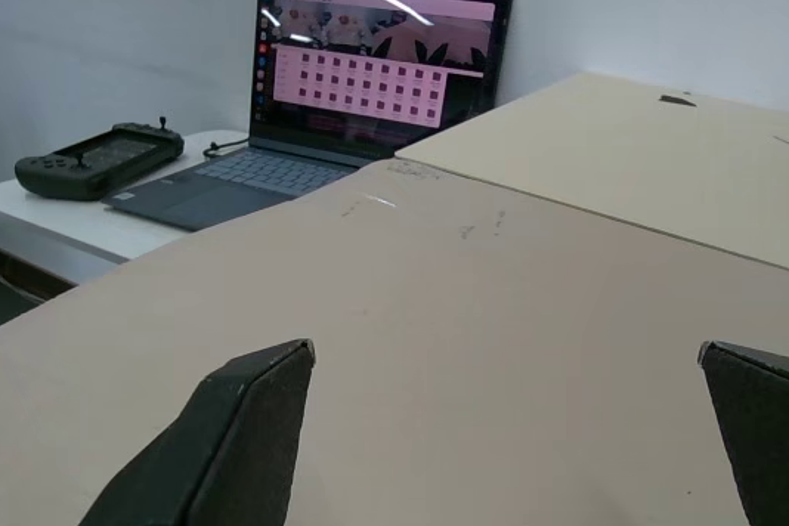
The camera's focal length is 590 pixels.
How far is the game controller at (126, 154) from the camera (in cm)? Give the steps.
Real span ≈ 17.8 cm
Endpoints: (28, 190), (180, 136)
Apparent span = √((180 - 28)² + (190 - 136)²) = 161 px
Depth = focal length · real span / apparent span = 590 · 17.8 / 161 = 65.2 cm
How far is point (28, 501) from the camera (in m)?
0.128
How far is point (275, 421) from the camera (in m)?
0.082
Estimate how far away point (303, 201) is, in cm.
28.7
